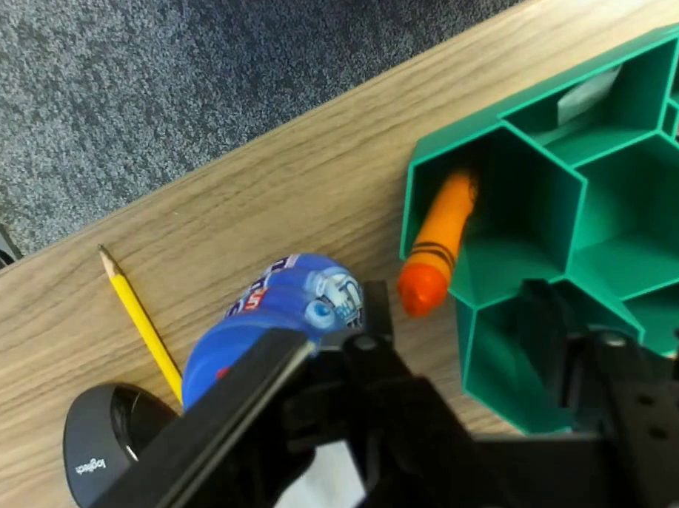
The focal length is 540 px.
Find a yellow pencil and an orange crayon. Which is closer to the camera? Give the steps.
Yellow pencil: pixel (141, 320), depth ≈ 29.4 cm
Orange crayon: pixel (440, 238), depth ≈ 17.2 cm
Depths: 17.2 < 29.4
Answer: orange crayon
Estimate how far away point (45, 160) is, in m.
1.106
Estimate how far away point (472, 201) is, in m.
0.200
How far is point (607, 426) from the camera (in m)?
0.094
